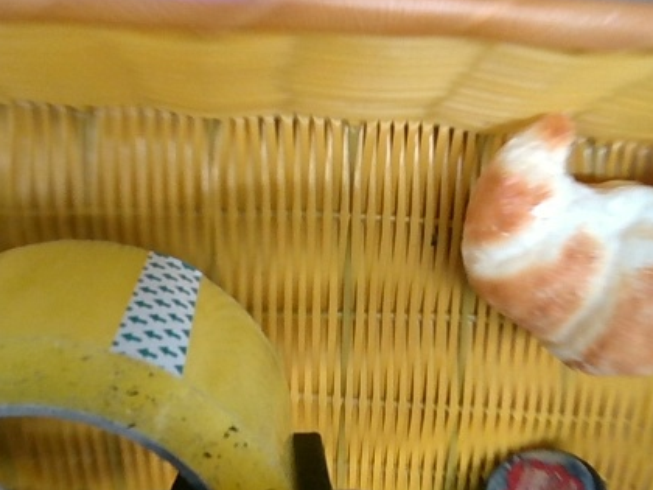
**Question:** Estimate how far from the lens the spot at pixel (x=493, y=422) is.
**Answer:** The camera is 0.249 m from the spot at pixel (x=493, y=422).

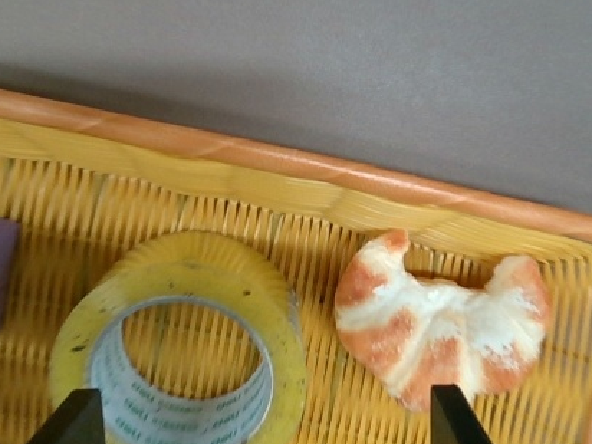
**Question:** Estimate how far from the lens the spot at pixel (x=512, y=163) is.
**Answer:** The camera is 0.286 m from the spot at pixel (x=512, y=163).

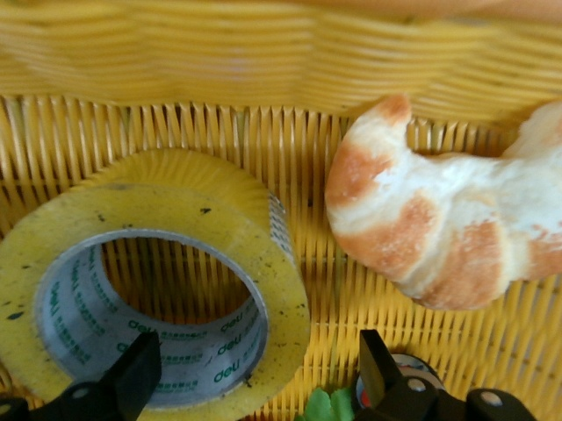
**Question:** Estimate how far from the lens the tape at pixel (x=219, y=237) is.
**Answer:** The camera is 0.107 m from the tape at pixel (x=219, y=237).

